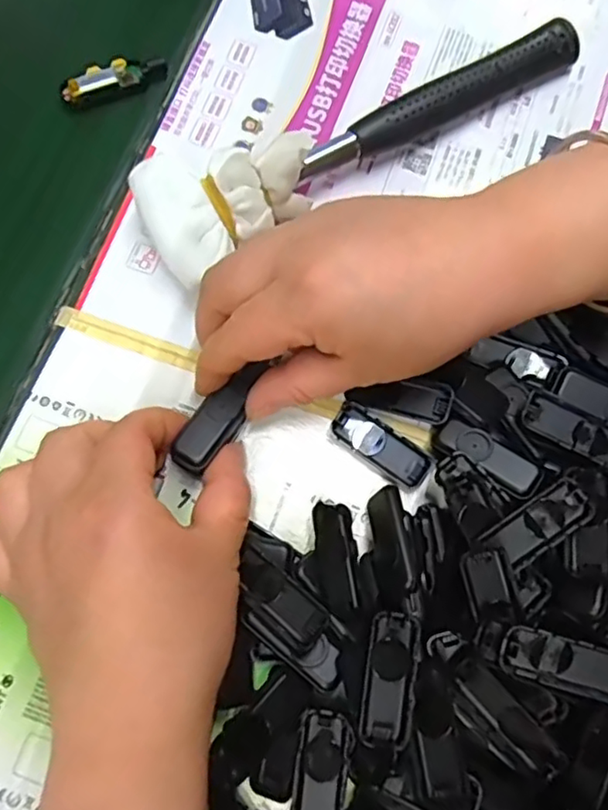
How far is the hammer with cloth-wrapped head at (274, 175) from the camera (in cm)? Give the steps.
Edge pixels: (158, 255), (563, 20)
True size ≈ 22.6 cm
Apparent size = √((563 - 158)² + (255 - 20)²) = 468 px
Focal length ≈ 620 px
Depth = focal length · true size / apparent size = 620 · 22.6 / 468 = 29.9 cm
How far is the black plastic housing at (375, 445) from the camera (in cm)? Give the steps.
Edge pixels: (337, 414), (424, 478)
True size ≈ 4.7 cm
Apparent size = √((424 - 337)² + (478 - 414)²) = 108 px
Depth = focal length · true size / apparent size = 620 · 4.7 / 108 = 27.0 cm
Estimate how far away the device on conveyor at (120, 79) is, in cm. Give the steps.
Edge pixels: (60, 96), (167, 63)
True size ≈ 6.1 cm
Apparent size = √((167 - 60)² + (96 - 63)²) = 112 px
Depth = focal length · true size / apparent size = 620 · 6.1 / 112 = 33.8 cm
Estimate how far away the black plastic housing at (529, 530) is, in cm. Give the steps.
Edge pixels: (487, 547), (576, 484)
True size ≈ 4.2 cm
Apparent size = √((576 - 487)² + (547 - 484)²) = 109 px
Depth = focal length · true size / apparent size = 620 · 4.2 / 109 = 23.9 cm
